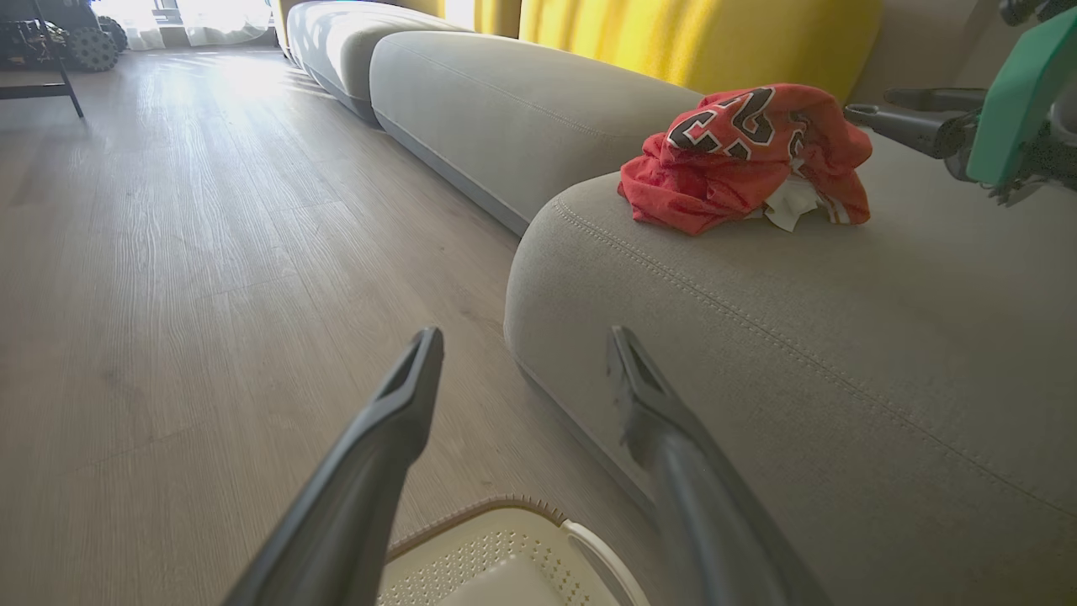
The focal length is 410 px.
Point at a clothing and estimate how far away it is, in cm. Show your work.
Location: (768, 133)
Endpoints: (739, 90), (747, 217)
Apparent size = √((747 - 739)² + (217 - 90)²) = 127 px
True size ≈ 11.3 cm
Distance from the camera = focal length · true size / apparent size = 410 · 11.3 / 127 = 36.5 cm
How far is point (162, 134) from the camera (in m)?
1.384
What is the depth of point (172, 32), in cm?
250.8
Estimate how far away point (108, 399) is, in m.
0.571
